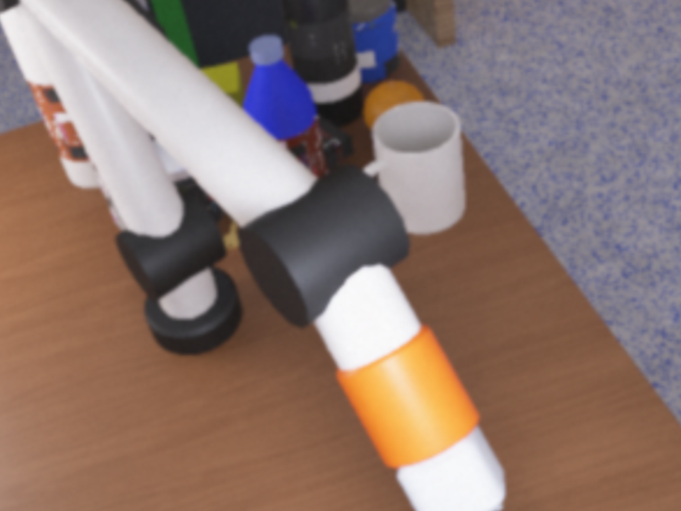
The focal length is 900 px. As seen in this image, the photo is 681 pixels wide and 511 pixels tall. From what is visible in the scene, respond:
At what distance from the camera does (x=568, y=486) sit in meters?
0.726

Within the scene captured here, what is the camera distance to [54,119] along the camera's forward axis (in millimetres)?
985

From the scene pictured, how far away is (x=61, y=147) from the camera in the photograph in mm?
1020

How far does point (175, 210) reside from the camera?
782 millimetres

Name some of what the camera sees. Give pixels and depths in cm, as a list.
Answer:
- jar (375, 31): 106.8 cm
- mug (421, 177): 87.7 cm
- bottle (317, 10): 95.4 cm

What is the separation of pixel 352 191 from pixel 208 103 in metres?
0.119

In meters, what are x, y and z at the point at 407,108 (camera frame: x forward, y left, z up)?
(0.915, -0.067, 0.150)

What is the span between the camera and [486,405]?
30.83 inches

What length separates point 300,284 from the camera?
0.506 meters

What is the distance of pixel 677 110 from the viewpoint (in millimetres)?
2141

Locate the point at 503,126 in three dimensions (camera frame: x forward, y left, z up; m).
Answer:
(2.184, -0.380, 0.310)

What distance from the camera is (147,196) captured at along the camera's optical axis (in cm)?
76.1
